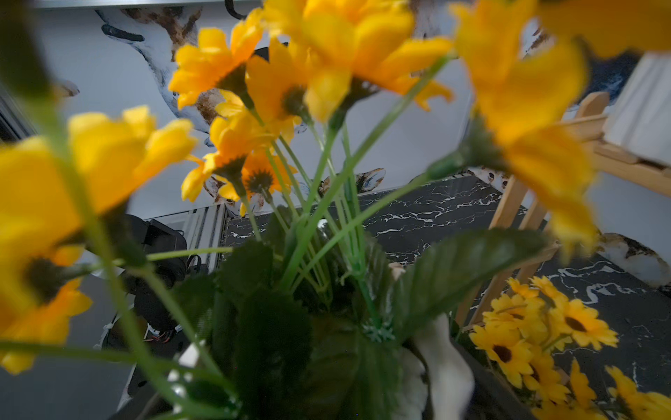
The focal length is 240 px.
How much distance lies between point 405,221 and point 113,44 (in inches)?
25.63

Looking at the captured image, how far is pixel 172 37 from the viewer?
17.04 inches

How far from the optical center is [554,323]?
156mm

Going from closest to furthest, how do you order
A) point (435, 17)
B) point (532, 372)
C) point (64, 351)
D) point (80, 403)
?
point (64, 351)
point (532, 372)
point (80, 403)
point (435, 17)

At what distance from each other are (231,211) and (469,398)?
625 mm

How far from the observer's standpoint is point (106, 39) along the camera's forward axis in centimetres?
41.5

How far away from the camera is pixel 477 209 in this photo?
1.842ft

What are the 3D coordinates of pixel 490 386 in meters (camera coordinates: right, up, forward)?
(0.046, -0.045, 0.065)

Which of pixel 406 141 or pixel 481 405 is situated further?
pixel 406 141

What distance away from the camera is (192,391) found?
0.064m

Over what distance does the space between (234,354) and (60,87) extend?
0.644 meters

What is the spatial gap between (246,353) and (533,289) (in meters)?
0.237

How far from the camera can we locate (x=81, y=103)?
45.3 centimetres

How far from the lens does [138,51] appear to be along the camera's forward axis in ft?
1.418

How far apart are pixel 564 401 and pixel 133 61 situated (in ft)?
2.275

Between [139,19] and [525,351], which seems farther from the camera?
[139,19]

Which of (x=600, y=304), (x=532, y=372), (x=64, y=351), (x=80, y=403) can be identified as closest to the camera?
(x=64, y=351)

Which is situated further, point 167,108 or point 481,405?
point 167,108

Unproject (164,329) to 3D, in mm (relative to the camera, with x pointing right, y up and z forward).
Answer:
(-232, -157, 337)

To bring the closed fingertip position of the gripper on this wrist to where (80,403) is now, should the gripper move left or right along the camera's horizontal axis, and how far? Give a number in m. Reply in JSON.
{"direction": "left", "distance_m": 0.304}

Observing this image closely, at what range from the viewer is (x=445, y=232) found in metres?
0.505

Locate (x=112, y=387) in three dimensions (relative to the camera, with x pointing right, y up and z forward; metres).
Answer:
(-0.274, -0.209, 0.301)

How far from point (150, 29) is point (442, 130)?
709mm

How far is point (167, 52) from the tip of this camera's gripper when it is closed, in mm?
564

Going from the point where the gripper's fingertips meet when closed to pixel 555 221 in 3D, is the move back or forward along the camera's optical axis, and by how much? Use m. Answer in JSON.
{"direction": "back", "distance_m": 0.040}

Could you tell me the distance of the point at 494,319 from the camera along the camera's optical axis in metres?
0.170

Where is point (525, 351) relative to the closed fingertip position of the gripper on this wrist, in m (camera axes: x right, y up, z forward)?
(0.130, -0.034, 0.057)
